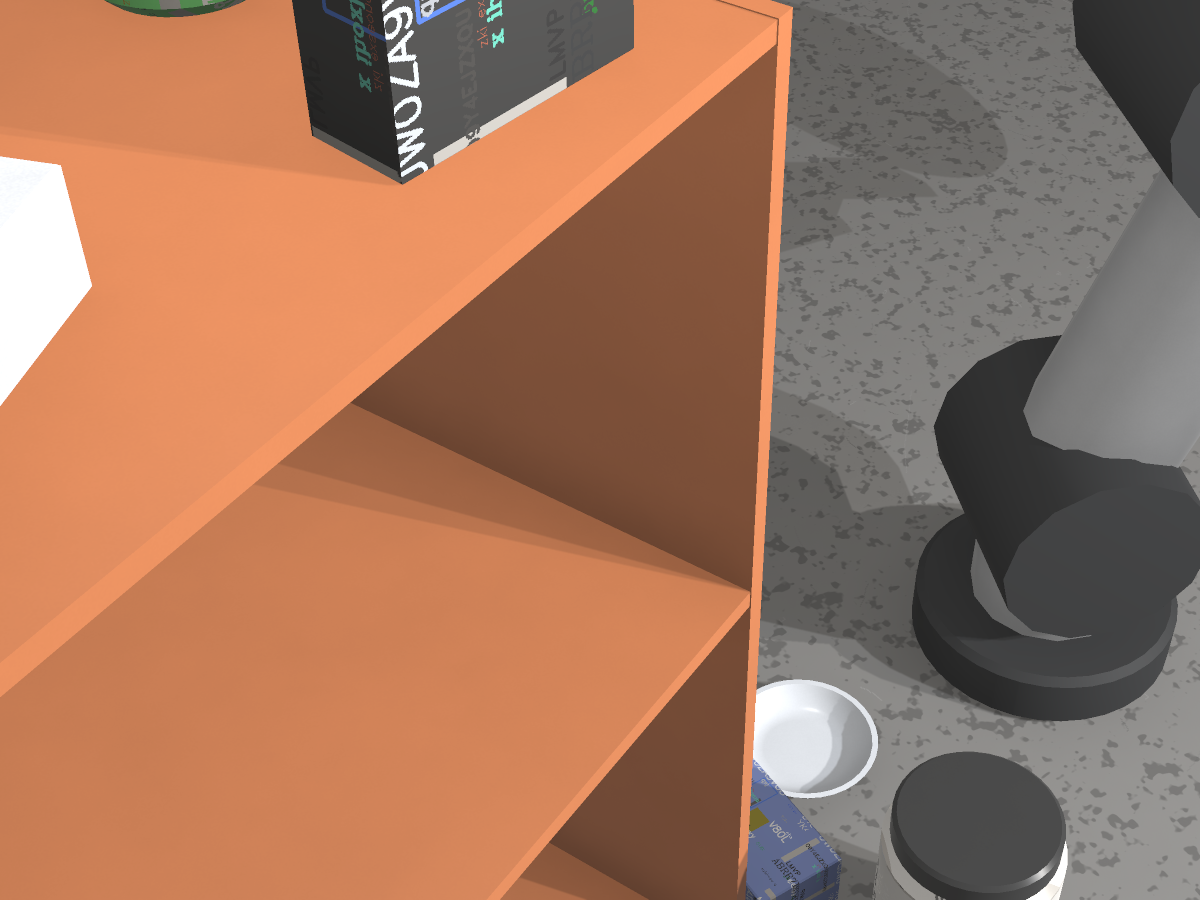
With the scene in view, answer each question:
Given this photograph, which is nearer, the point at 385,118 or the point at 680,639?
the point at 385,118

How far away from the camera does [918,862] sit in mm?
797

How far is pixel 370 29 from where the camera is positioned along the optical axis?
46.3 cm

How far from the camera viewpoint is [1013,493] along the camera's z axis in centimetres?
92.0

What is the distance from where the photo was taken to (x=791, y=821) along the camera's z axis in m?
0.90

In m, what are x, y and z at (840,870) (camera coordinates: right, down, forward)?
(0.116, 0.202, 0.892)

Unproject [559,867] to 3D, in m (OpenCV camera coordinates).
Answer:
(-0.020, 0.207, 0.920)

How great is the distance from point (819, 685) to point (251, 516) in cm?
36.7

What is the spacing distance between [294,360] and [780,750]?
23.28 inches

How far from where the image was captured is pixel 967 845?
80.1 cm

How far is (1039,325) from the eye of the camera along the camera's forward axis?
1.24 metres

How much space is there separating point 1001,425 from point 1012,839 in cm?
23.2

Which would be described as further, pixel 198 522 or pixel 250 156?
pixel 250 156

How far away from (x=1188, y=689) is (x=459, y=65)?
67.1 centimetres

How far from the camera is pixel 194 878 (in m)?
0.63

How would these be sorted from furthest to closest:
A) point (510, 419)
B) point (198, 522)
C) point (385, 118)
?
point (510, 419), point (385, 118), point (198, 522)

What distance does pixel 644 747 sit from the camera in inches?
32.57
